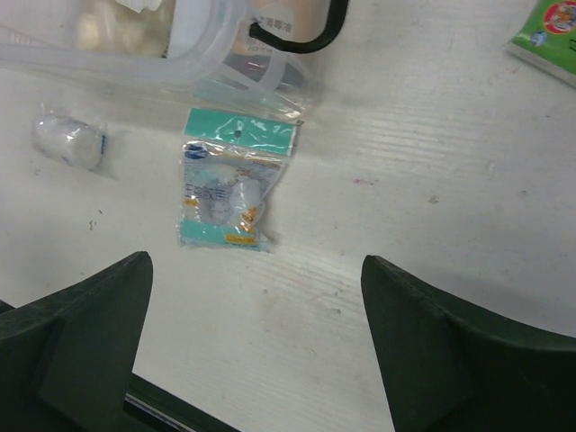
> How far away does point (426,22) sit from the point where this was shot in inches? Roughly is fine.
9
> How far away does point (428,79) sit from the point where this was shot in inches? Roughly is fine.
9
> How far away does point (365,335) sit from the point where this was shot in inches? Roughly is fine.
10
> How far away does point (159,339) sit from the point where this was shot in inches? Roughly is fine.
12
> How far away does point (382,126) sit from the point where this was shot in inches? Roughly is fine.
9
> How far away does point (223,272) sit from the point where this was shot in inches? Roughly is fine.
11
